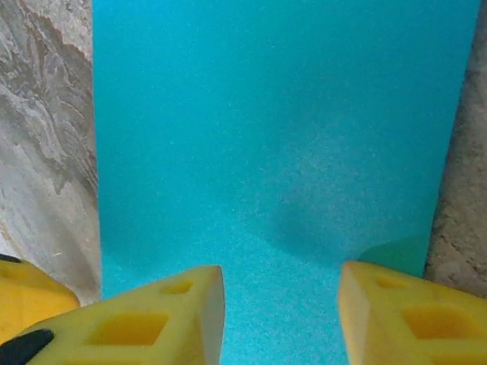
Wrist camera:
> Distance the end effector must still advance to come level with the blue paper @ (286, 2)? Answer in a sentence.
It's 1.4 centimeters.
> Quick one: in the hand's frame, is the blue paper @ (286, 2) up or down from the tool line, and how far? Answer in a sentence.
The gripper should go 5.7 centimeters up.
